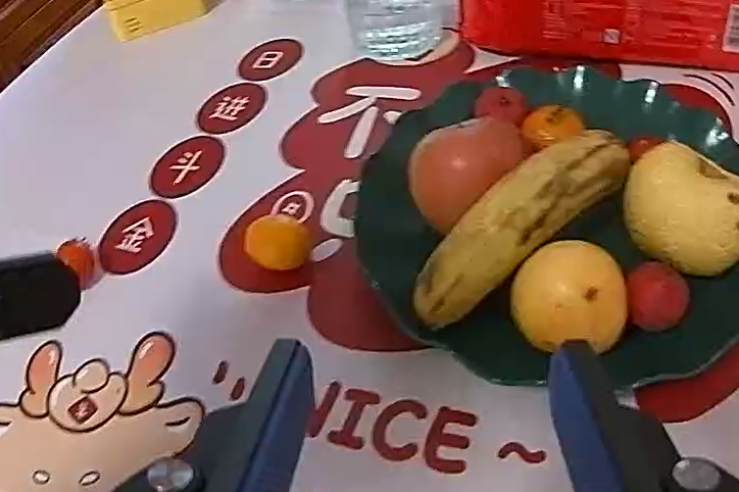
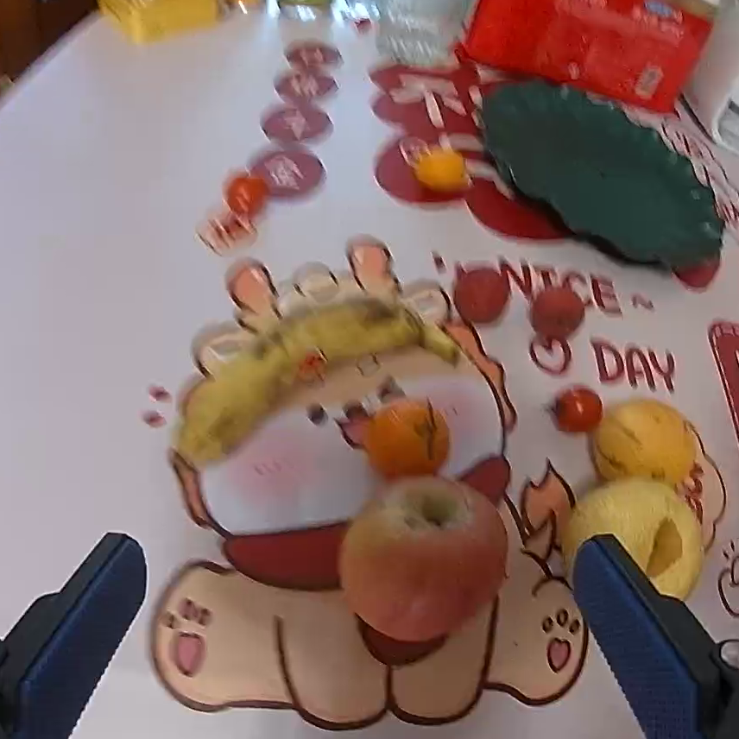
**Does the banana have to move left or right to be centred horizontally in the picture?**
right

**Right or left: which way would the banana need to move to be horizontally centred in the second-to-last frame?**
left

